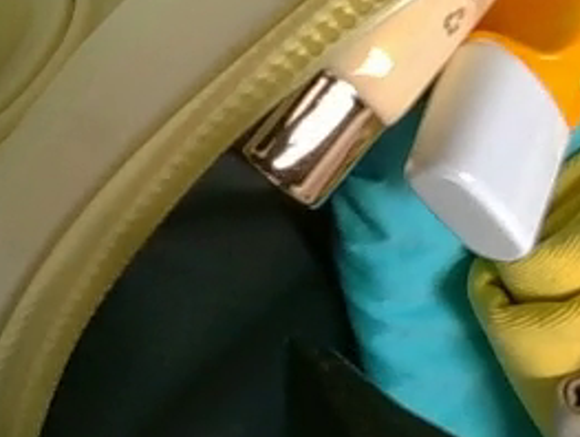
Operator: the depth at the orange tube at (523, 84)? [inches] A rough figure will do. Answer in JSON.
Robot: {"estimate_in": 7}
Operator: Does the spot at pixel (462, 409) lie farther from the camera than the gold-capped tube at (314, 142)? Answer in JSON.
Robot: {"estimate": true}
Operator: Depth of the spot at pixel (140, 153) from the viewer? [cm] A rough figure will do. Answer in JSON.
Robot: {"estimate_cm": 9}
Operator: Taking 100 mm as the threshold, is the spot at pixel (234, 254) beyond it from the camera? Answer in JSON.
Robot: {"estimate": true}
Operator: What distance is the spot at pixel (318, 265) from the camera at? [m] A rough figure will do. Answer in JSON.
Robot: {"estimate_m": 0.24}
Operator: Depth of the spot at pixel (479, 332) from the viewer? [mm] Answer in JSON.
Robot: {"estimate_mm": 258}
